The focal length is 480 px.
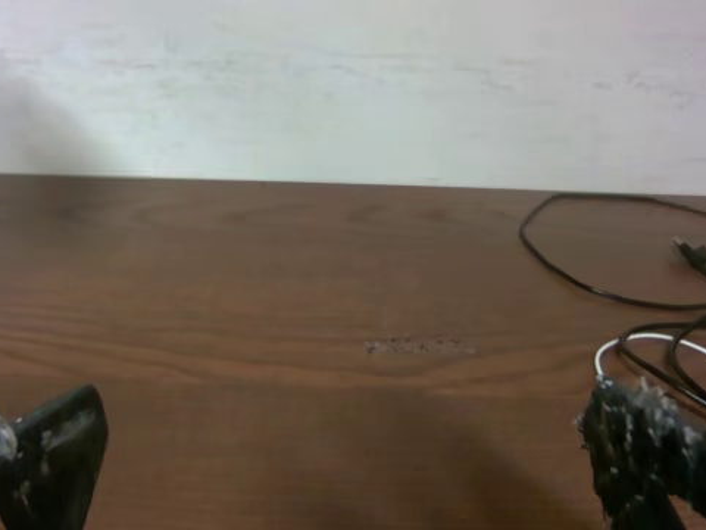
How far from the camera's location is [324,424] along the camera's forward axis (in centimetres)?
29.7

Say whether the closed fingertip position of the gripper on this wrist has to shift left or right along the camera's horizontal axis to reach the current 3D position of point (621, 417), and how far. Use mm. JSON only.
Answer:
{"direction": "right", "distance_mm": 51}

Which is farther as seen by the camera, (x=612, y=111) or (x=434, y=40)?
(x=612, y=111)

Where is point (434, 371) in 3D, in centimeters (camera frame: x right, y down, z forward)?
(5.7, 7.5, 33.9)

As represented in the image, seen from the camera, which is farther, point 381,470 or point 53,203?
point 53,203

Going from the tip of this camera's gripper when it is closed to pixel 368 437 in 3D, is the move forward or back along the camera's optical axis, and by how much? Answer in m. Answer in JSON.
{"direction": "forward", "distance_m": 0.195}

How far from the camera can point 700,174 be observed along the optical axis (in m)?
0.604

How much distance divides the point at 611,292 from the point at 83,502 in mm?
442

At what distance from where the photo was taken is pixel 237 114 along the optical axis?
57.2cm

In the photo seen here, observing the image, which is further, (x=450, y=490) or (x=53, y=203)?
(x=53, y=203)

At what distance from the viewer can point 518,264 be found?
465mm

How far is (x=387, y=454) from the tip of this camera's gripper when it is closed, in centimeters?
20.2

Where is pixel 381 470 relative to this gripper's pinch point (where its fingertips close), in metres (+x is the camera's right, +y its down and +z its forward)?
(0.020, 0.082, 0.177)

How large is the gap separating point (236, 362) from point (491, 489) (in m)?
0.184

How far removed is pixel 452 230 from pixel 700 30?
34.1 centimetres

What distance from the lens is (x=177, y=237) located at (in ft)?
1.591

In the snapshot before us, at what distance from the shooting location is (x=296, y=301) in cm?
40.2

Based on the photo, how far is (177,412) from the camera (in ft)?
0.979

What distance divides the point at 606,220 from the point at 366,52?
331 mm

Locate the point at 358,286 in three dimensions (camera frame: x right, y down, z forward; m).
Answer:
(0.004, 0.019, 0.424)

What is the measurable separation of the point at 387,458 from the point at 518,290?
21.3cm

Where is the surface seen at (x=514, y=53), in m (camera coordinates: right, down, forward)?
(0.178, -0.234, 0.532)

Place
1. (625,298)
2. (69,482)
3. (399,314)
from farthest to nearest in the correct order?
(625,298) > (399,314) > (69,482)

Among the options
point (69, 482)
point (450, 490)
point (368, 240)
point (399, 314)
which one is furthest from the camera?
point (368, 240)

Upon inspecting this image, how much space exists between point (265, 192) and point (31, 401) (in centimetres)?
35.2

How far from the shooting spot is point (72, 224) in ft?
1.647

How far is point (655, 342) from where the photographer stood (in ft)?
1.228
